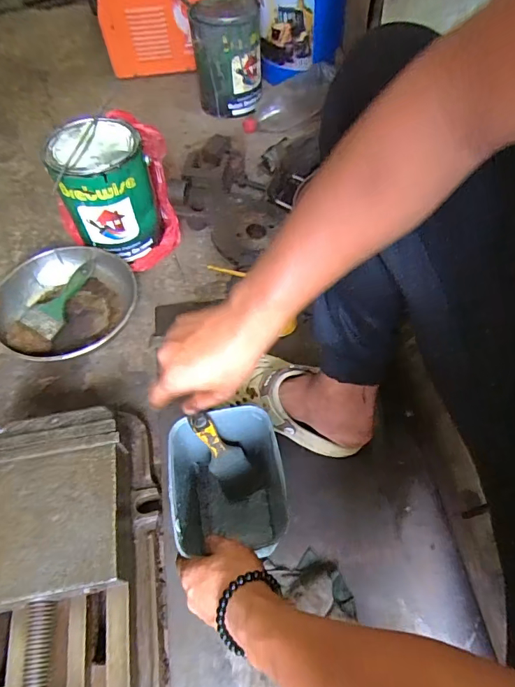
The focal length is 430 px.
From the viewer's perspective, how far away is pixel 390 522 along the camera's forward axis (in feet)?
1.922

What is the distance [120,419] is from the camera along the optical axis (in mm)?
651

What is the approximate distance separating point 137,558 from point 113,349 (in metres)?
0.369

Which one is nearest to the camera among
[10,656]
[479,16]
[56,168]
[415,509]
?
[479,16]

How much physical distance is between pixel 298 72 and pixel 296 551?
1.219 metres

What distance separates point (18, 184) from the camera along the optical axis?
1144mm

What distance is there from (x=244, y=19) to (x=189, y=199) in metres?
0.491

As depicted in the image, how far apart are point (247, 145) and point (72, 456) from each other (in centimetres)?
89.5

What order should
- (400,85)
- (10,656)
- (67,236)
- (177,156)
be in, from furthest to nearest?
(177,156), (67,236), (10,656), (400,85)

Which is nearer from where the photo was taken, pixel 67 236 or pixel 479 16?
pixel 479 16

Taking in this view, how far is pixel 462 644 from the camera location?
50.5cm

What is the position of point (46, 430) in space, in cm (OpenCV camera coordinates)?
(-27.3, 11.6, 56.4)

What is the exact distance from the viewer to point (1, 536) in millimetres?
492

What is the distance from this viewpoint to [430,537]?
0.573 metres

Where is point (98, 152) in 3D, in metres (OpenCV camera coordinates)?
(-0.273, -0.327, 0.770)

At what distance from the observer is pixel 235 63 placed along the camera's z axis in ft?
3.653

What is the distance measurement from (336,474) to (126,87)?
1.395 meters

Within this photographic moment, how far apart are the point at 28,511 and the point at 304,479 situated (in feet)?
1.162

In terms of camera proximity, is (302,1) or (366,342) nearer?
(366,342)

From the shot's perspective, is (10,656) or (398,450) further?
(398,450)

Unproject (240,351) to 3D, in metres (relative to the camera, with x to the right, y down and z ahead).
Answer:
(-0.013, 0.008, 0.370)

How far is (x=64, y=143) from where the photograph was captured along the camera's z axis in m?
0.806

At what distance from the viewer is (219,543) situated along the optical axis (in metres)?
0.407
